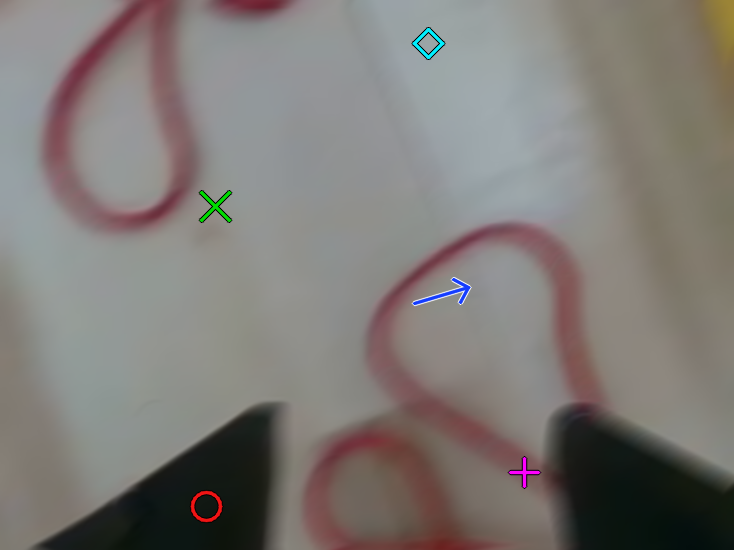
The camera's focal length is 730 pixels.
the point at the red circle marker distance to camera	7.1 cm
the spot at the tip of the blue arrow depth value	15.8 cm
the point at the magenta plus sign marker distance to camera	15.5 cm
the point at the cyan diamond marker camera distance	16.1 cm
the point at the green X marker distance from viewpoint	15.9 cm
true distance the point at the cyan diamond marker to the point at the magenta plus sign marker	9.5 cm
